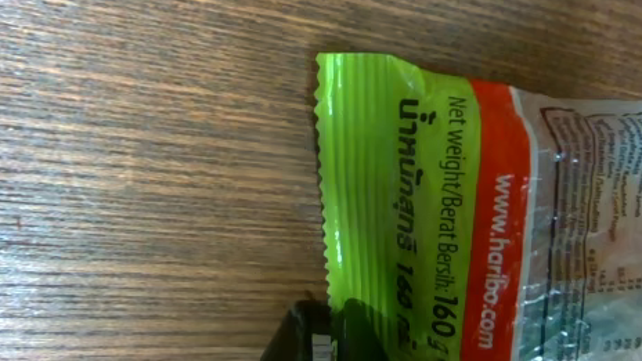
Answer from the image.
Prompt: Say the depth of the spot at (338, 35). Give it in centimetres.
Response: About 8.0 centimetres.

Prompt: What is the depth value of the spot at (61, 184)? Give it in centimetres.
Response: About 7.9 centimetres.

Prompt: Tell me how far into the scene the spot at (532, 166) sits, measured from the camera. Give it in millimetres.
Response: About 78 millimetres.

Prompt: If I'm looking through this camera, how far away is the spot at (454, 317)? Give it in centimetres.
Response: About 8.3 centimetres.

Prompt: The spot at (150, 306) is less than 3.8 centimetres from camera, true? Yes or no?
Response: No.

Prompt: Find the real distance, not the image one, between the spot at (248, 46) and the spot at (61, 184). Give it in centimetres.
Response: About 4.1 centimetres.

